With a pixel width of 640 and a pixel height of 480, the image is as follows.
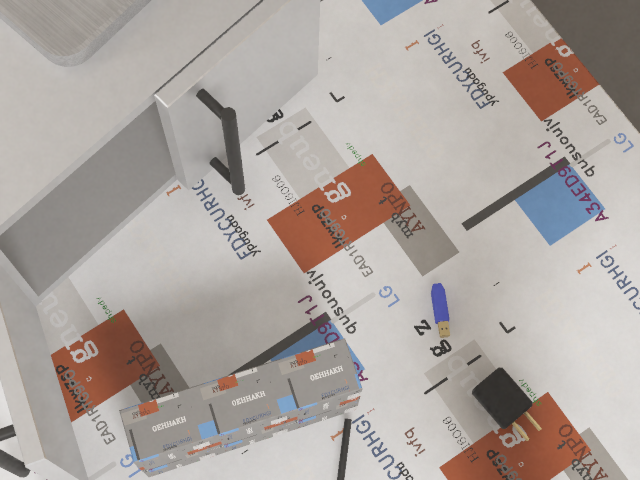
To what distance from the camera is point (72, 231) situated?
37.13 inches

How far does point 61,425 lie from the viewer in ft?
2.78

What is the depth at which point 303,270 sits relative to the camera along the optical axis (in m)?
0.95

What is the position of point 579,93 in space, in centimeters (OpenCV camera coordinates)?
(22.4, -12.6, 100.3)

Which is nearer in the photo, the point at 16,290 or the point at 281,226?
the point at 16,290

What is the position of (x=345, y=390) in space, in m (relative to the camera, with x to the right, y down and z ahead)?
(0.018, 0.107, 0.831)

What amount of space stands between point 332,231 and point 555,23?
118.2cm

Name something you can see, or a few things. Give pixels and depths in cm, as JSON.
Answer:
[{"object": "box", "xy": [242, 408], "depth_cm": 82.5}, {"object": "charger", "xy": [504, 400], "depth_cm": 89.9}]

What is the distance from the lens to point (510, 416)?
89.5cm

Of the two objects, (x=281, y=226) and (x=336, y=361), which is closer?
(x=336, y=361)

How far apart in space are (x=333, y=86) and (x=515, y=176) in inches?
6.83

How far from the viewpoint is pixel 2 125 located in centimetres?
80.3

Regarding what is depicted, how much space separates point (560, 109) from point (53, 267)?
44.6 centimetres

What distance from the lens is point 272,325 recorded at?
36.79 inches

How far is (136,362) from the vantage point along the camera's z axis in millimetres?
923

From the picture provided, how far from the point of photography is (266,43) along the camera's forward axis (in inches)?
33.93

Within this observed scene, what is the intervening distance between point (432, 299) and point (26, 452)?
13.90 inches
